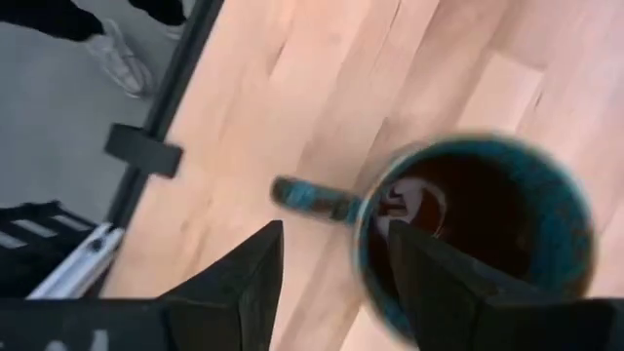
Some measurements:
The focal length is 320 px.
After a quarter turn counterclockwise, is the handle below or above the blue mug?
Answer:
Below.
If you swept your gaze across the photo from one side edge to the other, which edge, left or right, should you start from to reach the blue mug as late as possible?
Answer:
Left.
